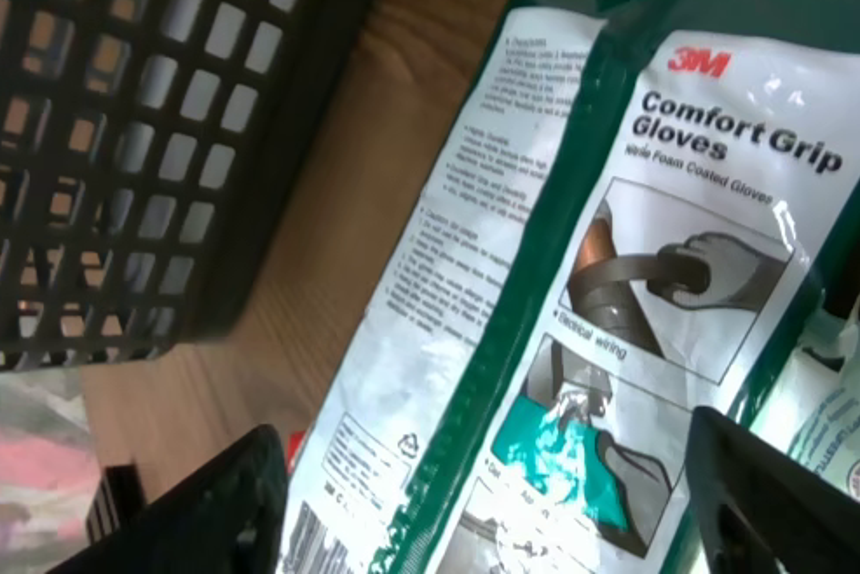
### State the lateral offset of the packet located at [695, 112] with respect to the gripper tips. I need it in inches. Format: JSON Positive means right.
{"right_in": 2.2}

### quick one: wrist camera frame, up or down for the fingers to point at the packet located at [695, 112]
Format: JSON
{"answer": "up"}

